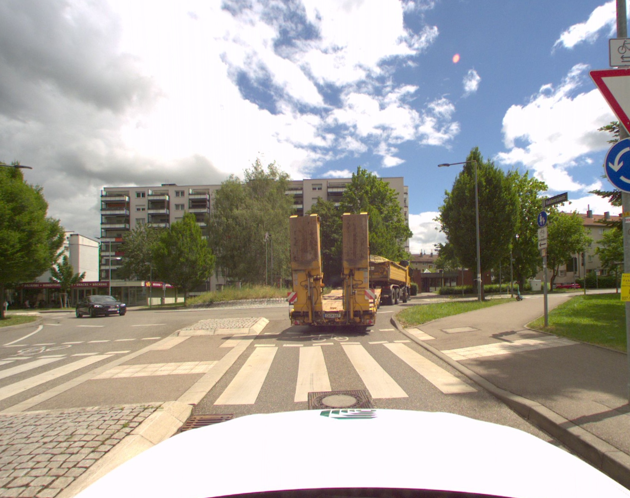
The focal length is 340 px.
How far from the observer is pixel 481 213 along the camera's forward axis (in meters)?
20.4

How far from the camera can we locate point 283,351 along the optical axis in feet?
25.0

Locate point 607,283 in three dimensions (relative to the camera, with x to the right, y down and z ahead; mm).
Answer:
(49176, 5668, 53496)

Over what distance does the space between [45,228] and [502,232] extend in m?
24.5

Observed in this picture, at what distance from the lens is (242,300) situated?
2250 cm

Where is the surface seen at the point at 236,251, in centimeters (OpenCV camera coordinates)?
(-1104, 51, 5114)

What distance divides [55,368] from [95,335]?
5.77 m

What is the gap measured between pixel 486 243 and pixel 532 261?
2782 cm

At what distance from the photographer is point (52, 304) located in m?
49.8

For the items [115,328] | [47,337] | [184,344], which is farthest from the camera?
[115,328]

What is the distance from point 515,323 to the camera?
904 centimetres

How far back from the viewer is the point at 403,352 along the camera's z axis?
23.2ft

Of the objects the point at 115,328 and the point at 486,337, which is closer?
the point at 486,337

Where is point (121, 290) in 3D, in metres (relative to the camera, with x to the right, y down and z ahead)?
(-27.07, 5.99, 51.03)

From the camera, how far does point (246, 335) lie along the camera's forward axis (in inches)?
386

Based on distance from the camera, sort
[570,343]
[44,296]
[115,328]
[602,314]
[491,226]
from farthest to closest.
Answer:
[44,296]
[491,226]
[115,328]
[602,314]
[570,343]

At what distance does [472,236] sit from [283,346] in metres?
16.9

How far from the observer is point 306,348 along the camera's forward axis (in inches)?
306

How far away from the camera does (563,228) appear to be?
41.8 m

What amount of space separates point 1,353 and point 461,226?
70.9 feet

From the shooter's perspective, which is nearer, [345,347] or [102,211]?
[345,347]

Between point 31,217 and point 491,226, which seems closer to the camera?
point 31,217

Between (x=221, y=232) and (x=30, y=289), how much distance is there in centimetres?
2659
